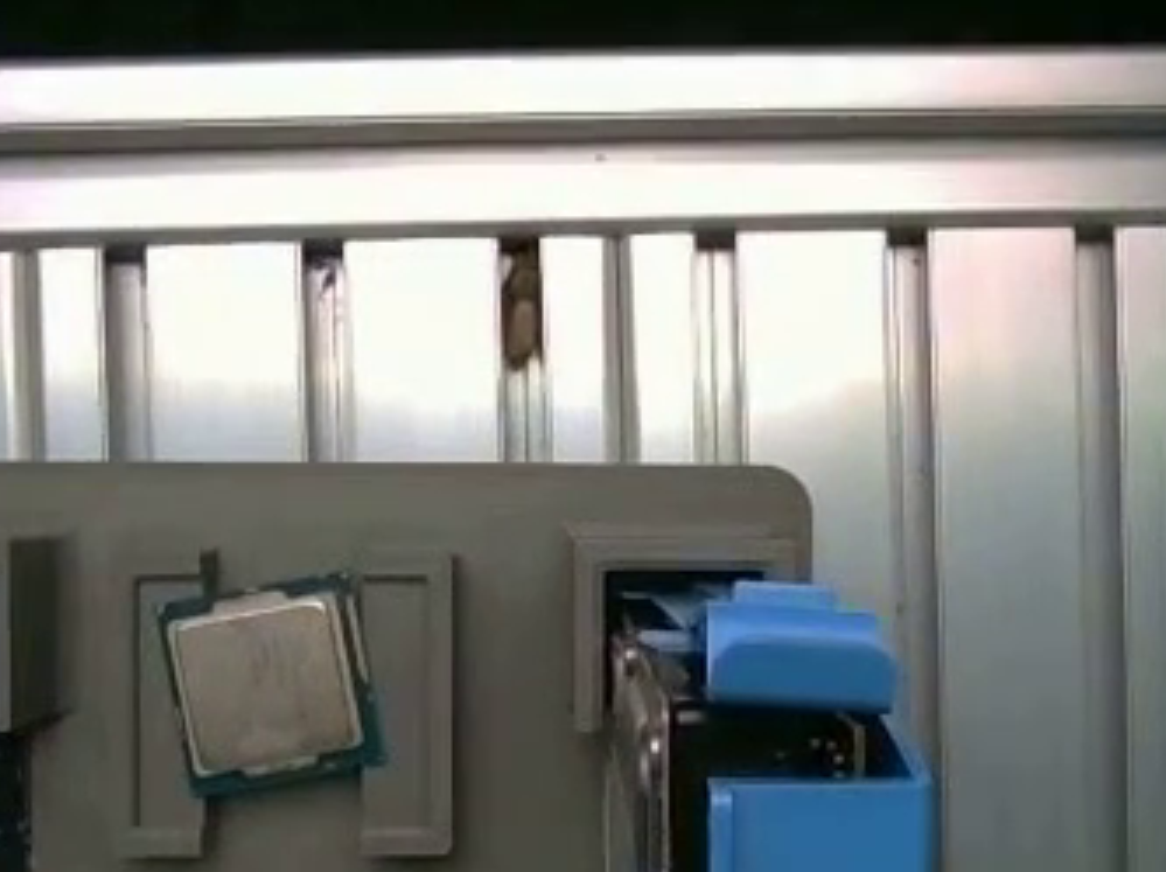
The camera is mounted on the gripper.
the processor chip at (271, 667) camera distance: 10.3 inches
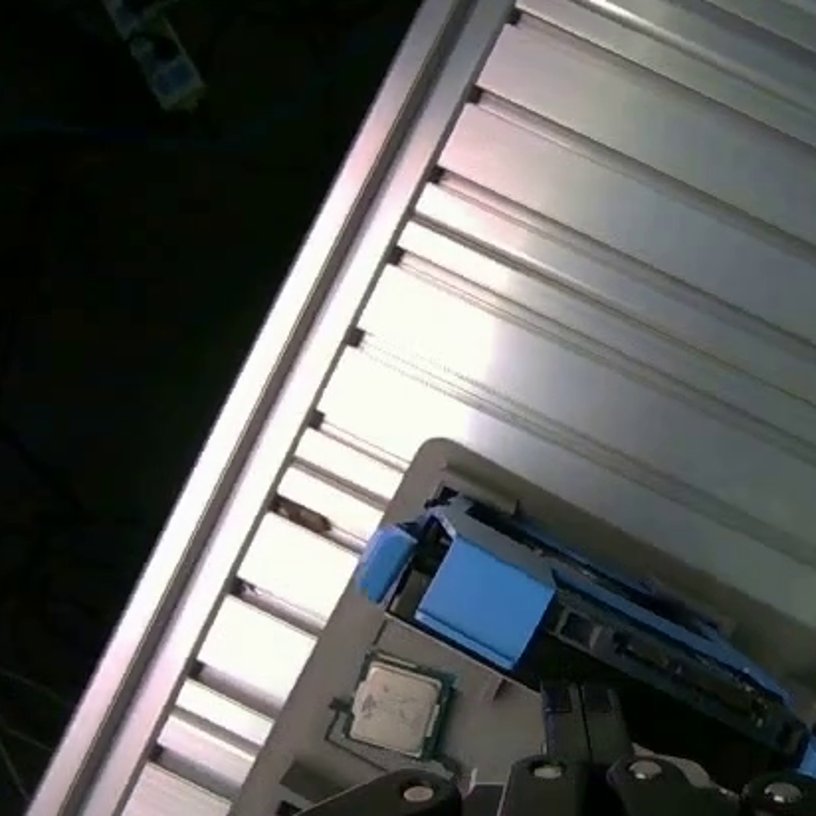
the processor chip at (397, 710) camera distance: 12.4 inches
